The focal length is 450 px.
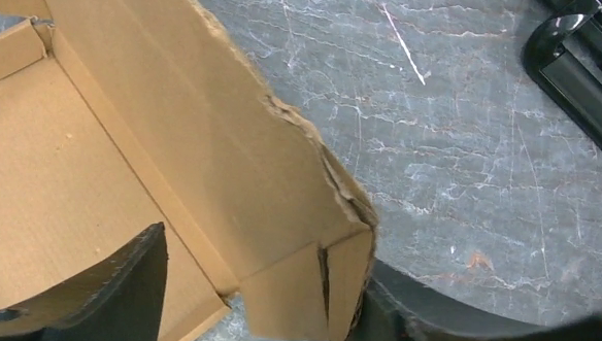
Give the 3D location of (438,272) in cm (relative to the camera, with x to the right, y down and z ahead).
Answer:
(9.4, 7.1, 32.1)

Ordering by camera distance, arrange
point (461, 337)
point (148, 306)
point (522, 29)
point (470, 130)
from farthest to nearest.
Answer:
point (522, 29), point (470, 130), point (148, 306), point (461, 337)

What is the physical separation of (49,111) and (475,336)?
286 mm

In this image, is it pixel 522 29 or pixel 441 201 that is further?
pixel 522 29

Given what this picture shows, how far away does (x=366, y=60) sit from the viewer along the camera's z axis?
1.100 feet

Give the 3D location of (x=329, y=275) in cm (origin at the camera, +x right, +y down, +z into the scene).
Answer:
(0.7, 2.6, 11.0)

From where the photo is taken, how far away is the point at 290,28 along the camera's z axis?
0.324m

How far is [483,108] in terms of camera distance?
0.355m

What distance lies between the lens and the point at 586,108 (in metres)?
0.361

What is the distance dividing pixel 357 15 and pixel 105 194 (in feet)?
0.723

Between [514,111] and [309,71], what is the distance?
16.3 centimetres

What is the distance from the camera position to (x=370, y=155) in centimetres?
32.3

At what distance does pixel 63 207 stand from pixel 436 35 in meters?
0.294

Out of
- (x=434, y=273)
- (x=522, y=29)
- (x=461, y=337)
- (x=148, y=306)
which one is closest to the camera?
(x=461, y=337)

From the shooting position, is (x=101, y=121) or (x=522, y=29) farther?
(x=522, y=29)

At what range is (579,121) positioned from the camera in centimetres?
36.9

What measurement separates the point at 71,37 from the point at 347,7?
19.7 cm

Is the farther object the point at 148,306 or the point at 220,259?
the point at 220,259

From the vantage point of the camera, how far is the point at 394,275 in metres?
0.102

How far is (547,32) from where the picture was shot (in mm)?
349

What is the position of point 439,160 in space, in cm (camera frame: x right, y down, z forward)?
(9.9, -0.7, 33.7)

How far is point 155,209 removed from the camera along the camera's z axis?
271mm

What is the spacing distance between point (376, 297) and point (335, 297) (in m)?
0.029
